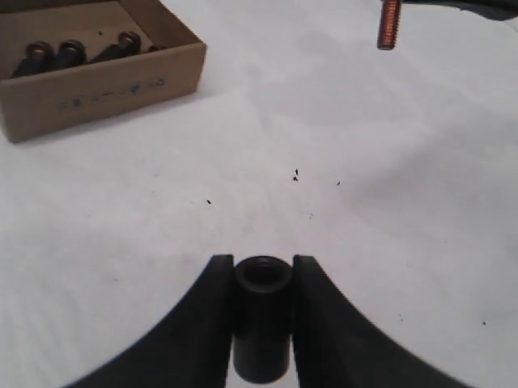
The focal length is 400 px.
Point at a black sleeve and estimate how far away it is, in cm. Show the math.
Pixel: (262, 312)
Opposite edges: (235, 319), (291, 320)
Apparent size = sqrt((291 - 235)^2 + (320 - 319)^2) = 56 px
Actual size ≈ 1.5 cm
Depth = focal length * actual size / apparent size = 400 * 1.5 / 56 = 10.7 cm
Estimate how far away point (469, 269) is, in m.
0.33
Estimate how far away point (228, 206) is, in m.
0.30
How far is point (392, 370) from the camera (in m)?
0.06
